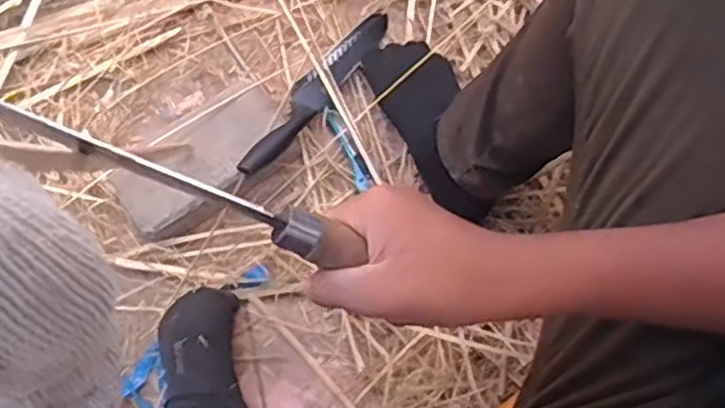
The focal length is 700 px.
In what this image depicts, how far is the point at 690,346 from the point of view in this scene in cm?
43.0

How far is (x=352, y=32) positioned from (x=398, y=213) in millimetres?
536

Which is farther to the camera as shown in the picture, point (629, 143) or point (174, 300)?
point (174, 300)

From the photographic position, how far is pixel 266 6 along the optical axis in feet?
2.936

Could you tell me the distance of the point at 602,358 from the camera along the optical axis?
0.467m

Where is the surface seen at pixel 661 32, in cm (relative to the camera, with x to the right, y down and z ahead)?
(17.0, -9.8, 40.2)

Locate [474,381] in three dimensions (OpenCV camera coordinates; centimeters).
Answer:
(12.1, 19.2, 75.4)

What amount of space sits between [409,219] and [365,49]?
0.543 metres

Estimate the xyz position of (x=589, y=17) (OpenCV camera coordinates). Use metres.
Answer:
(0.145, -0.120, 0.451)

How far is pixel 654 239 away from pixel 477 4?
1.908 ft

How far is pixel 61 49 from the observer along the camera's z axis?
873mm

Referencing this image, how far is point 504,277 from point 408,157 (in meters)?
0.483

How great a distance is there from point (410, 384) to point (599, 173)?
1.238 ft

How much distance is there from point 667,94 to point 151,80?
0.649 meters

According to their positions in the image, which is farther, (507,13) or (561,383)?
(507,13)

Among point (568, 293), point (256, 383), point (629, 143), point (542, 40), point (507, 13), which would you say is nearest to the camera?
point (568, 293)

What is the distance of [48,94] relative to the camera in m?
0.851

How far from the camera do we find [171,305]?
0.809m

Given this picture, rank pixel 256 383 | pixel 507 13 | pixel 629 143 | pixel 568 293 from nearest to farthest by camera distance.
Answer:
1. pixel 568 293
2. pixel 629 143
3. pixel 256 383
4. pixel 507 13

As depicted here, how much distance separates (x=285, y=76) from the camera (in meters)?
0.871

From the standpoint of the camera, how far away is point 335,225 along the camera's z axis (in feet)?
1.266

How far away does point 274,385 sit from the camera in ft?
2.586

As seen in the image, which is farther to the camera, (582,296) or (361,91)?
(361,91)
